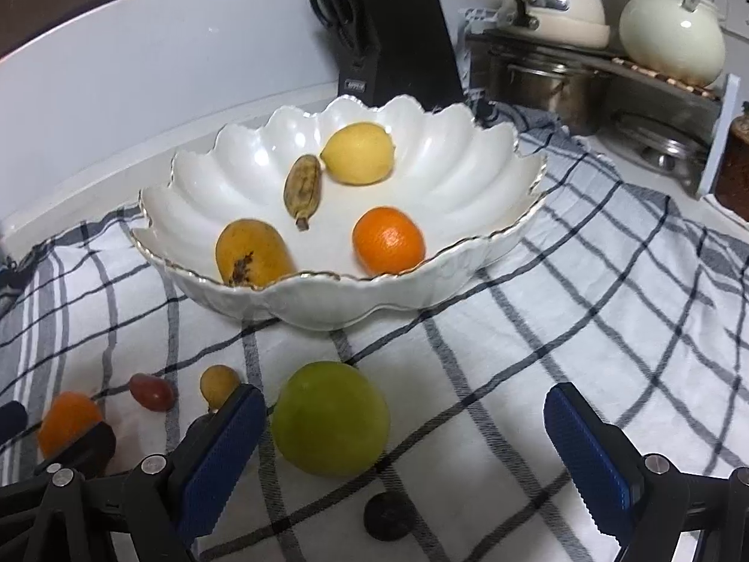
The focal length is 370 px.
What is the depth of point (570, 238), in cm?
27.8
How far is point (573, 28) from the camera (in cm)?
37.2
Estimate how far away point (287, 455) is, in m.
0.13
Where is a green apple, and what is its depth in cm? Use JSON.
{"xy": [330, 417], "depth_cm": 12.7}
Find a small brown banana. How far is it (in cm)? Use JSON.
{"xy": [303, 184], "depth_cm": 28.2}
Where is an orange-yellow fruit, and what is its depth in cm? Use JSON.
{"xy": [387, 241], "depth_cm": 20.1}
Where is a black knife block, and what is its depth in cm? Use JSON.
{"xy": [406, 54], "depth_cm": 37.3}
